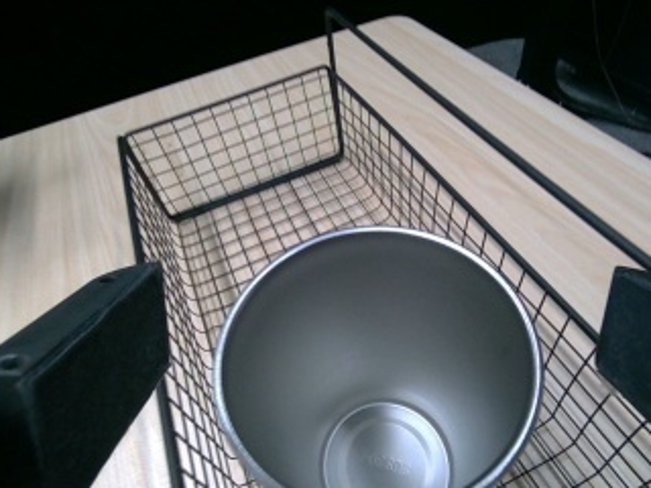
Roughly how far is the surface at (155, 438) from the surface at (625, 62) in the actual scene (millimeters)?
1619 millimeters
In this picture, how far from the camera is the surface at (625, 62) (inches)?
51.8 inches
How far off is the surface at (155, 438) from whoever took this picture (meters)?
0.227 meters
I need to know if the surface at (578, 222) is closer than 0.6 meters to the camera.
yes
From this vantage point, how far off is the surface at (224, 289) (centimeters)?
28.4 centimeters
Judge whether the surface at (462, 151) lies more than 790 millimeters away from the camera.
no
